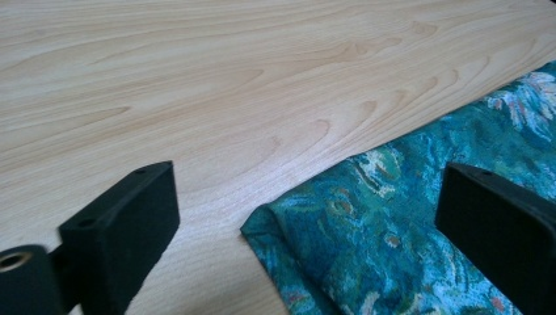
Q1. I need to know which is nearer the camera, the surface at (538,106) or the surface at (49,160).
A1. the surface at (49,160)

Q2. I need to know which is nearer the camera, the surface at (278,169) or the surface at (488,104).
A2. the surface at (278,169)

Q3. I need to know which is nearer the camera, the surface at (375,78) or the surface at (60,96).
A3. the surface at (60,96)

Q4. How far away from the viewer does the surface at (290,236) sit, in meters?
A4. 0.136 m

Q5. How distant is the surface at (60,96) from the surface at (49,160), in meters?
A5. 0.047 m

